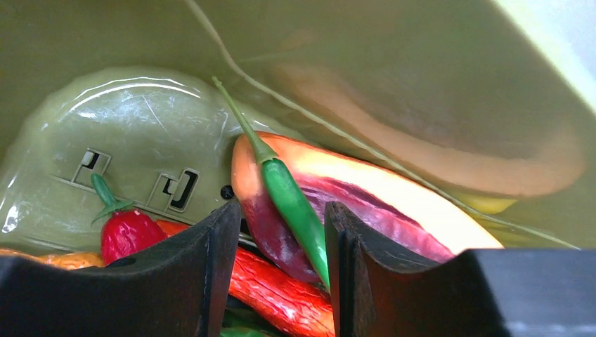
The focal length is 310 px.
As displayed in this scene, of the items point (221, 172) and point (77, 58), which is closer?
point (77, 58)

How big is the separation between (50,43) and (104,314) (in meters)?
0.103

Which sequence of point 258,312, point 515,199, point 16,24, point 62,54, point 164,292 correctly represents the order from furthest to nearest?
point 515,199
point 258,312
point 62,54
point 16,24
point 164,292

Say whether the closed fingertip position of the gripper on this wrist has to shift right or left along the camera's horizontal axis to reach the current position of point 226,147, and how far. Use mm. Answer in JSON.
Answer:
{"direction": "left", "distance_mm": 35}

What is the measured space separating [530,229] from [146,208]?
25.6 cm

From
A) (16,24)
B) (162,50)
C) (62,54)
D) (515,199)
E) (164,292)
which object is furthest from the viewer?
(515,199)

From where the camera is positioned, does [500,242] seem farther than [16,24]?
Yes

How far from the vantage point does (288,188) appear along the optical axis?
0.162 meters

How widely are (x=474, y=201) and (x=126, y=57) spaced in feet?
0.771

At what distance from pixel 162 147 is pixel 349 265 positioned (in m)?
0.125

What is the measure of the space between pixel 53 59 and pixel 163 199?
0.083 meters

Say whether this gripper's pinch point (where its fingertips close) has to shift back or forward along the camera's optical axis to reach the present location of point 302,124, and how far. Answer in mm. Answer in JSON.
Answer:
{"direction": "forward", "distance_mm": 31}

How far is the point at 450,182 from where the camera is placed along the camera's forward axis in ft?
0.662

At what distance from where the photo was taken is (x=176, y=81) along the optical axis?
16.4cm

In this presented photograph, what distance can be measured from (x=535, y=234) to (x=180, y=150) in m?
0.245

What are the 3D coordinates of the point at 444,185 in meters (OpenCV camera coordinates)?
(0.099, 0.010, 0.206)

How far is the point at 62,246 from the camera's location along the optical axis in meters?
0.150

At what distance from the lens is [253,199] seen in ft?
0.556

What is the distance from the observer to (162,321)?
0.063 m

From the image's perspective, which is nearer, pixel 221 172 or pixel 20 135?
pixel 20 135

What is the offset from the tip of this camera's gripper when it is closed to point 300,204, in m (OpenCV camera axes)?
(0.009, 0.001, 0.015)

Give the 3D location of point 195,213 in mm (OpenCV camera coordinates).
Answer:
(-61, 25, 181)

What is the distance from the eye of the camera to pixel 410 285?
0.047 meters

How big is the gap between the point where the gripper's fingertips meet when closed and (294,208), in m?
0.016

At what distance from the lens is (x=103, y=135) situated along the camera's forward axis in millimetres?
155

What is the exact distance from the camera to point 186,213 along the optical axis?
7.01 inches

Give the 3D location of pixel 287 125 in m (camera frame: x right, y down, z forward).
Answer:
(-0.006, -0.028, 0.185)
